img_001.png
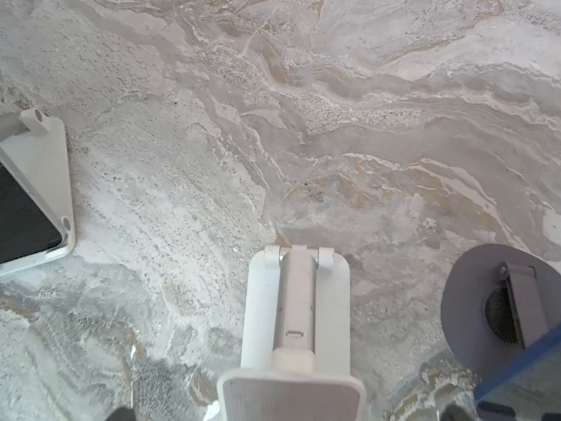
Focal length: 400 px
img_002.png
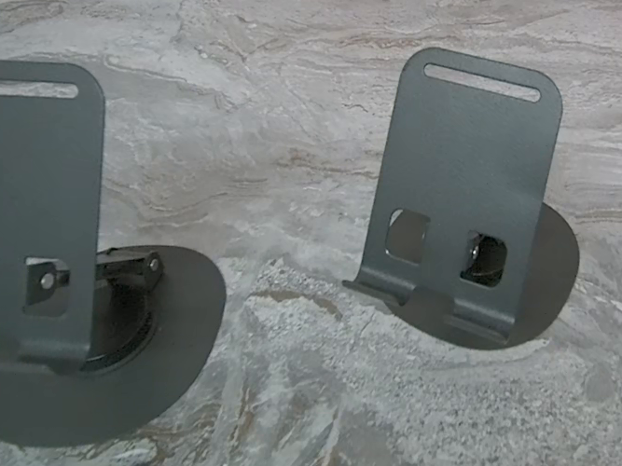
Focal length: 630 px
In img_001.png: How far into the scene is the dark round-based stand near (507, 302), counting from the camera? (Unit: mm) 249
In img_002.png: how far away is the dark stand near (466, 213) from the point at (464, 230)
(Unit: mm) 5
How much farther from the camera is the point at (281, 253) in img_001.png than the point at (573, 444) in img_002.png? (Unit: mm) 46
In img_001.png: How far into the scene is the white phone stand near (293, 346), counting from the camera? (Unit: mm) 202
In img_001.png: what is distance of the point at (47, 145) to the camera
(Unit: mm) 304
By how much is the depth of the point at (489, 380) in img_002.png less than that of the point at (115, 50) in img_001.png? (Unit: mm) 119
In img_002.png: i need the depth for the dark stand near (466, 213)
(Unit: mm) 209
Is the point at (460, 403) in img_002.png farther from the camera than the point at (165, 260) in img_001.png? No.
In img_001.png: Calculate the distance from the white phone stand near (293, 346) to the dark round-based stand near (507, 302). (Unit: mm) 145
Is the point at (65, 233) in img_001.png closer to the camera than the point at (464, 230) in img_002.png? No.
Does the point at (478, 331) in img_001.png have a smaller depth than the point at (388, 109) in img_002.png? Yes.
